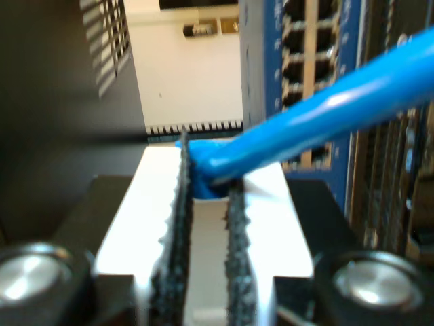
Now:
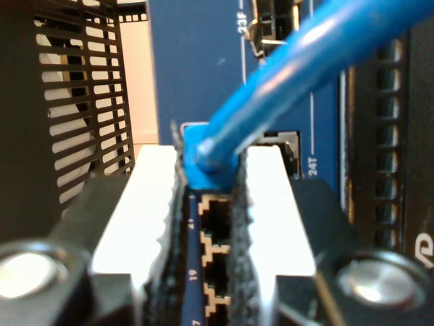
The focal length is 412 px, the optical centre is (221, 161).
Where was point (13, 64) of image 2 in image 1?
out of view
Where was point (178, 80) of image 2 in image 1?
out of view
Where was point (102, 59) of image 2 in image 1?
out of view
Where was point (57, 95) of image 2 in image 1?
out of view
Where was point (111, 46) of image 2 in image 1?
out of view
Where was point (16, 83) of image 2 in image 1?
out of view
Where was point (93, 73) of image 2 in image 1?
out of view
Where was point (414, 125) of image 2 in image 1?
out of view
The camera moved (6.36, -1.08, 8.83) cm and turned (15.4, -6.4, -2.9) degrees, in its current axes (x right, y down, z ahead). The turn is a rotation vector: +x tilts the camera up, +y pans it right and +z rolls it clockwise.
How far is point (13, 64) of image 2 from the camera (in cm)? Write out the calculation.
Match in image 1: out of view, so can't triangulate
Depth by eye ≈ 29.4 cm
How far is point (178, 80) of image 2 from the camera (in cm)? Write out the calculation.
Match in image 1: out of view, so can't triangulate
Depth by eye ≈ 10.4 cm
